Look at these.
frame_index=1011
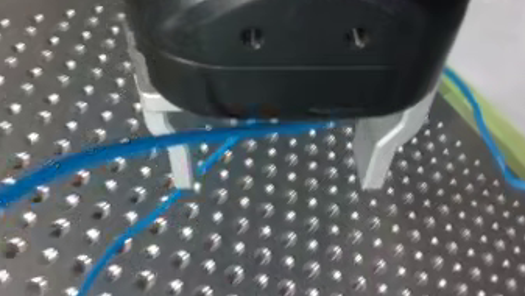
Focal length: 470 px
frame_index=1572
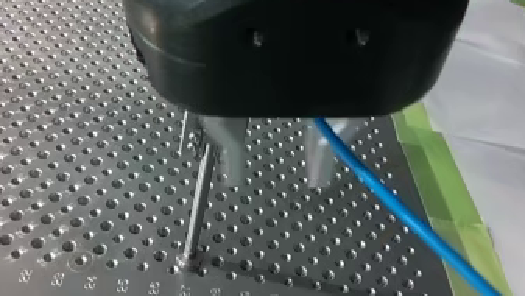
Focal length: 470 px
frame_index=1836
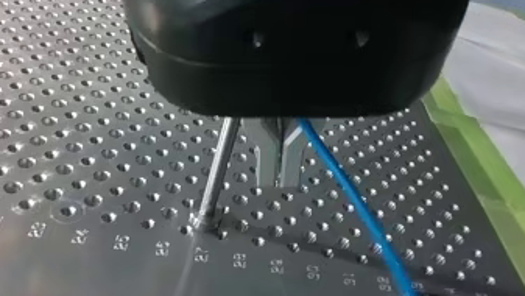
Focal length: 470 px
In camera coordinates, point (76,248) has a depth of 22.1 cm.
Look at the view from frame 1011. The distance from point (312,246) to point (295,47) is 19.8 cm.
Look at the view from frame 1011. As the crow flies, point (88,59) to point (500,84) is 39.5 cm.
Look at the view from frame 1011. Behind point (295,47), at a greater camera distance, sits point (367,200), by 22.2 cm.
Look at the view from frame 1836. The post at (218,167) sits 23.2 cm from the camera.
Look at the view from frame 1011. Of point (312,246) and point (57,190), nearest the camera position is point (57,190).
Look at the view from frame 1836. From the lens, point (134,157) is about 28.1 cm away.
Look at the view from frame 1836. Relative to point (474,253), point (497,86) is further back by 25.1 cm.
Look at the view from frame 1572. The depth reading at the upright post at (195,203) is 28.0 cm.
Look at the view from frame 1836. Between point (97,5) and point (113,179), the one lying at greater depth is point (97,5).
